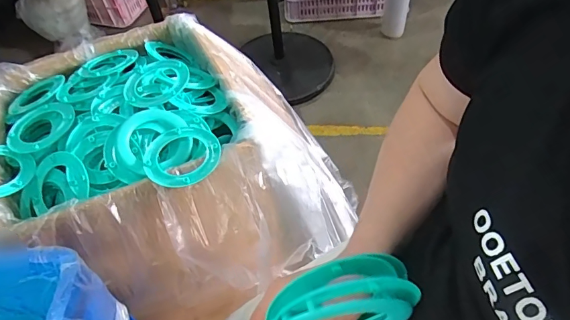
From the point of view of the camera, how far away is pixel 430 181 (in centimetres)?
39.2

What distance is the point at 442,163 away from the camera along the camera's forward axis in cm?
39.4

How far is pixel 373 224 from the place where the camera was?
389 millimetres

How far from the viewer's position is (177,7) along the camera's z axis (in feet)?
6.623

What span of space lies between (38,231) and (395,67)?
4.804ft

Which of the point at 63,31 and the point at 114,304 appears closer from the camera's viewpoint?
the point at 114,304

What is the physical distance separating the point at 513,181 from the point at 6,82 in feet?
2.729

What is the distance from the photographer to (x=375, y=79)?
1663 millimetres

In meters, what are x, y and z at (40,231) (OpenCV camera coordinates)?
(-0.318, 0.093, 0.553)

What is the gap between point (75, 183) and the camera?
598mm

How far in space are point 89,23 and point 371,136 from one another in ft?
4.361

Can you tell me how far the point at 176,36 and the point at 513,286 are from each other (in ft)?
2.476

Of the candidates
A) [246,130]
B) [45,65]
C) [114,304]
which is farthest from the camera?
[45,65]

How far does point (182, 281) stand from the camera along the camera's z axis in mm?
639

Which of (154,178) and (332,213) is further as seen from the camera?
(332,213)

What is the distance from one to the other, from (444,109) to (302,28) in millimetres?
1551

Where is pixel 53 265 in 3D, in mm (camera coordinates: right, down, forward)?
(-252, 115, 463)

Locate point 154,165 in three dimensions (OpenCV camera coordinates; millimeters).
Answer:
(-181, 8, 592)

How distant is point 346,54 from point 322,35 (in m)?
0.155

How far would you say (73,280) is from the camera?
44.6 centimetres

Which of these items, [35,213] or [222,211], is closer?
[222,211]

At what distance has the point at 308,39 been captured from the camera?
177.1cm

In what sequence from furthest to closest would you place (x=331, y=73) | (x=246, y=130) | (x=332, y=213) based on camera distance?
(x=331, y=73), (x=332, y=213), (x=246, y=130)
